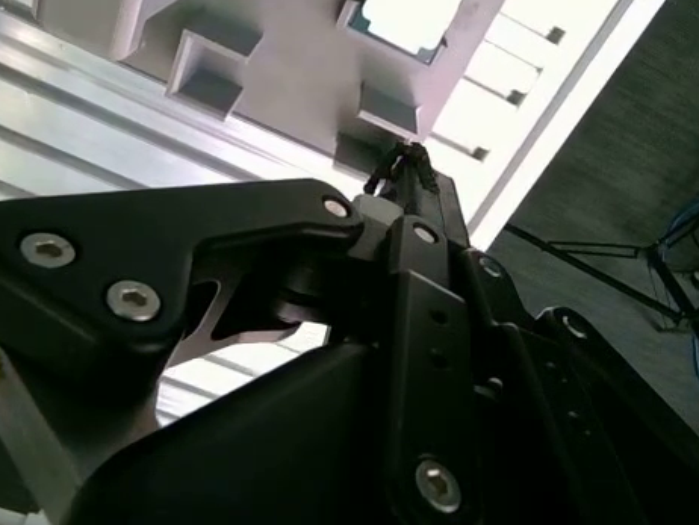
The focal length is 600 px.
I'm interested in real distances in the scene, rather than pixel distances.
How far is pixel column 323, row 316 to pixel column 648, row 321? Roughly 1.554 m.
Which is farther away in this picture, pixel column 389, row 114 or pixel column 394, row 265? Farther: pixel column 389, row 114
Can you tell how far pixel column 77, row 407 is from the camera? 0.076 m, roughly.
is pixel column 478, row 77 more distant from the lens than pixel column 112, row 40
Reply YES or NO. YES.
